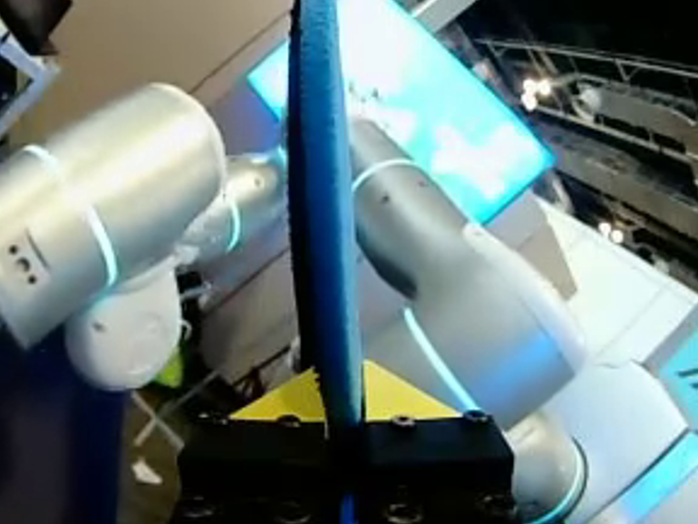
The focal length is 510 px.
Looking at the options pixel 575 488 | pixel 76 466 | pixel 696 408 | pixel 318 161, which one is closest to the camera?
pixel 318 161

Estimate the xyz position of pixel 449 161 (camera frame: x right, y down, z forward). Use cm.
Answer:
(34.8, -34.2, 172.2)

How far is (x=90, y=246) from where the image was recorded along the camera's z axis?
9.78 inches

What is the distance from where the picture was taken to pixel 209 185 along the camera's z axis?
0.318 metres

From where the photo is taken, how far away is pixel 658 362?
1.821 meters

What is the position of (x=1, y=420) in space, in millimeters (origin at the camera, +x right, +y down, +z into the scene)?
(-408, 210, 491)

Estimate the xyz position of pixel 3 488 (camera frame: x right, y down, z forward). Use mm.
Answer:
(-369, 269, 429)

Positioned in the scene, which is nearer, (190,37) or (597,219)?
(190,37)

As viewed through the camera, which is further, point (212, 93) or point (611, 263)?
point (611, 263)

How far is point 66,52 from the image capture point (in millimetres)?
1956

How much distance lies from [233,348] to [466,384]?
2153mm

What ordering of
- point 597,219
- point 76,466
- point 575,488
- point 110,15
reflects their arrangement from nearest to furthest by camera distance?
point 575,488
point 76,466
point 110,15
point 597,219

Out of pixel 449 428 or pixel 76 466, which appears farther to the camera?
pixel 76 466

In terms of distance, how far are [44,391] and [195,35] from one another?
1.860 metres

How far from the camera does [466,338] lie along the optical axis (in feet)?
1.055

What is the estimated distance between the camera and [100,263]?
0.845 feet

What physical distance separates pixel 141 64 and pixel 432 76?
128.5cm

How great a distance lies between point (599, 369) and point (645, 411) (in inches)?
3.45

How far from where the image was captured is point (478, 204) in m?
1.696

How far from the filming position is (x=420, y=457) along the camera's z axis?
0.274 ft

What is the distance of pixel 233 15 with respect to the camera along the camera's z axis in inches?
79.31

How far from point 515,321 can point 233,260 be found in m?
2.036

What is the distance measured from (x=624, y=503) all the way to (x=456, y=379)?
0.792 ft
